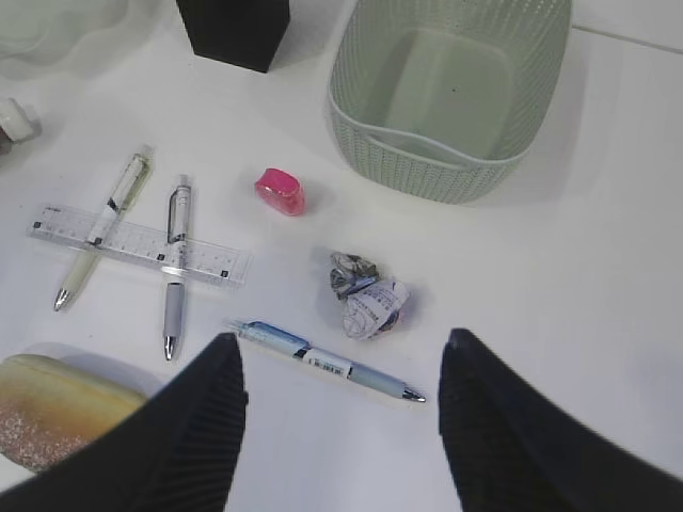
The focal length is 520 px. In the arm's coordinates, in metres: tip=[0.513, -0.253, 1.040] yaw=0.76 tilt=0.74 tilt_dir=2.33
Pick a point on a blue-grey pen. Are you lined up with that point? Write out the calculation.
Blue-grey pen: at (261, 333)
Spot straight below the gripper: (332, 388)
Error right in the picture ≈ -0.050 m
Error up in the picture ≈ 0.038 m
Picture right, in the arm's axes = (cos(yaw), sin(yaw)) = (cos(0.76), sin(0.76)) = (0.725, 0.689)
Picture up, in the arm's axes = (-sin(yaw), cos(yaw)) = (-0.689, 0.725)
Move = error right · picture right + error up · picture up = -0.050 · (0.725, 0.689) + 0.038 · (-0.689, 0.725) = (-0.062, -0.007) m
Target = tip + move = (0.513, -0.253) + (-0.062, -0.007) = (0.451, -0.260) m
Distance to move = √((-0.062)² + (-0.007)²) = 0.062 m
Lined up (within 0.02 m)? 0.062 ≥ 0.02, so no
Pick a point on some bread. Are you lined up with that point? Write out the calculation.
Bread: at (58, 405)
Spot straight below the gripper: (332, 388)
Error right in the picture ≈ -0.160 m
Error up in the picture ≈ -0.010 m
Picture right, in the arm's axes = (cos(yaw), sin(yaw)) = (cos(0.76), sin(0.76)) = (0.725, 0.689)
Picture up, in the arm's axes = (-sin(yaw), cos(yaw)) = (-0.689, 0.725)
Move = error right · picture right + error up · picture up = -0.160 · (0.725, 0.689) + (-0.010) · (-0.689, 0.725) = (-0.109, -0.117) m
Target = tip + move = (0.513, -0.253) + (-0.109, -0.117) = (0.404, -0.370) m
Distance to move = √((-0.109)² + (-0.117)²) = 0.160 m
Lined up (within 0.02 m)? 0.160 ≥ 0.02, so no
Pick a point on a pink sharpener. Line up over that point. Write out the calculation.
Pink sharpener: at (279, 189)
Spot straight below the gripper: (332, 388)
Error right in the picture ≈ -0.040 m
Error up in the picture ≈ 0.143 m
Picture right, in the arm's axes = (cos(yaw), sin(yaw)) = (cos(0.76), sin(0.76)) = (0.725, 0.689)
Picture up, in the arm's axes = (-sin(yaw), cos(yaw)) = (-0.689, 0.725)
Move = error right · picture right + error up · picture up = -0.040 · (0.725, 0.689) + 0.143 · (-0.689, 0.725) = (-0.128, 0.076) m
Target = tip + move = (0.513, -0.253) + (-0.128, 0.076) = (0.385, -0.177) m
Distance to move = √((-0.128)² + 0.076²) = 0.149 m
Lined up before moving (within 0.02 m)? 0.149 ≥ 0.02, so no
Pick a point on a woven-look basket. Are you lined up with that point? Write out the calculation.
Woven-look basket: at (442, 84)
Spot straight below the gripper: (332, 388)
Error right in the picture ≈ 0.099 m
Error up in the picture ≈ 0.263 m
Picture right, in the arm's axes = (cos(yaw), sin(yaw)) = (cos(0.76), sin(0.76)) = (0.725, 0.689)
Picture up, in the arm's axes = (-sin(yaw), cos(yaw)) = (-0.689, 0.725)
Move = error right · picture right + error up · picture up = 0.099 · (0.725, 0.689) + 0.263 · (-0.689, 0.725) = (-0.109, 0.259) m
Target = tip + move = (0.513, -0.253) + (-0.109, 0.259) = (0.404, 0.006) m
Distance to move = √((-0.109)² + 0.259²) = 0.281 m
Lined up (within 0.02 m)? 0.281 ≥ 0.02, so no
